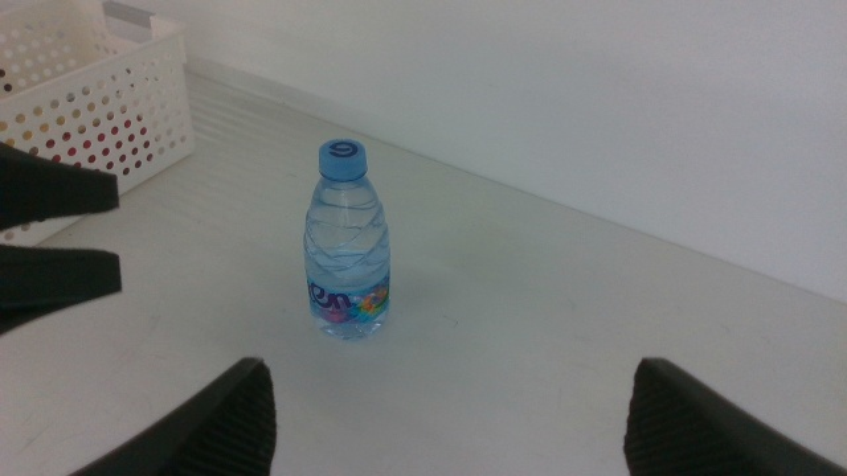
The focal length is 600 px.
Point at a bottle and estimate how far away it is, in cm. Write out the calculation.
Position in the image: (348, 245)
Endpoints: (303, 239), (389, 239)
Span in pixels = 389 - 303 = 86 px
Real span ~ 6.2 cm
Depth = focal length * real span / span in pixels = 600 * 6.2 / 86 = 43.3 cm
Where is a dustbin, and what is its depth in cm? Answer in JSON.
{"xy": [94, 79], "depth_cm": 54.2}
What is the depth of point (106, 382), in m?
0.453
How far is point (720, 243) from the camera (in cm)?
57.1
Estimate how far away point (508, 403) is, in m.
0.447
